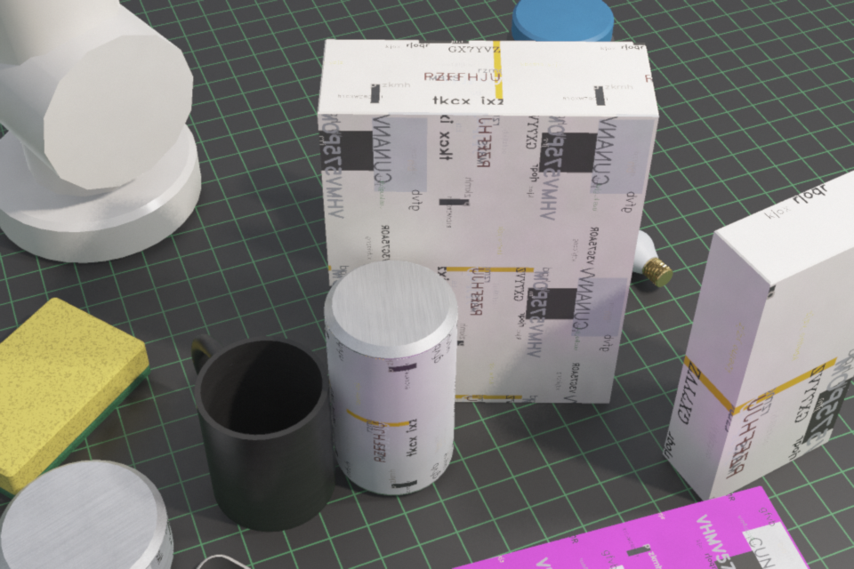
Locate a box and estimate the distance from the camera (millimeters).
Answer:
(496, 195), 626 millimeters

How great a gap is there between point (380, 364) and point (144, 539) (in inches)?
5.86

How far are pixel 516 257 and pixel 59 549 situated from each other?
0.888 feet

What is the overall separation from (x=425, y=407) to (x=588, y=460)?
11.9 centimetres

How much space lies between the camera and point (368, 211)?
63.4 centimetres

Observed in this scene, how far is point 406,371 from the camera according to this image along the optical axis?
0.619 meters

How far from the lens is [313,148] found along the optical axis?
2.952 ft

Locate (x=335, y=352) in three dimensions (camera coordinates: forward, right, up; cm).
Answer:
(62.9, -4.5, -3.3)

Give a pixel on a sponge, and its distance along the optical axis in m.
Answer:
[60, 388], 0.715 m

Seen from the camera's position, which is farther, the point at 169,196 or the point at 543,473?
the point at 169,196

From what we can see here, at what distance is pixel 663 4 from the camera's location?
3.360 feet

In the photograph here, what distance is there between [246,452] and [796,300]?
0.273m

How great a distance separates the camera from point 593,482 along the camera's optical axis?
0.705m

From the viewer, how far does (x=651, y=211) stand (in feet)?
2.810

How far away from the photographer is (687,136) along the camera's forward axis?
2.988ft

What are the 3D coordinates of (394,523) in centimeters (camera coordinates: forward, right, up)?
(68.6, -1.7, -12.8)

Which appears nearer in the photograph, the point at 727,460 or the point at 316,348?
the point at 727,460

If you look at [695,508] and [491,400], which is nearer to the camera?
[695,508]

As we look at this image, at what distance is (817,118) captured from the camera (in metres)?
0.925
